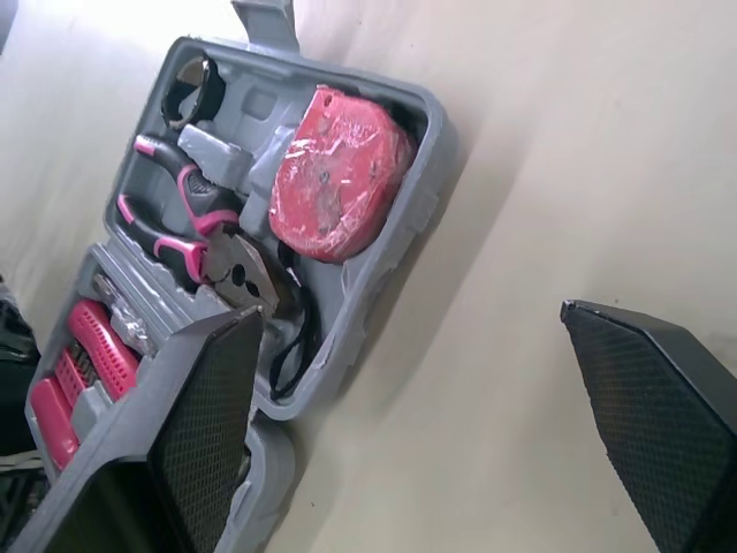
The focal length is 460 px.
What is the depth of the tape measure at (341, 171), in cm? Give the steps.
Physical size ≈ 5.5 cm
Opposite edges: (302, 255), (374, 103)
Size in the image = √((374 − 302)² + (255 − 103)²) = 168 px
Distance from the camera = focal length × physical size ÷ size in the image = 460 × 5.5 ÷ 168 = 15.1 cm
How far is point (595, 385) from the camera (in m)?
0.089
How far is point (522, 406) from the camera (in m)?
0.122
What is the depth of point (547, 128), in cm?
13.6
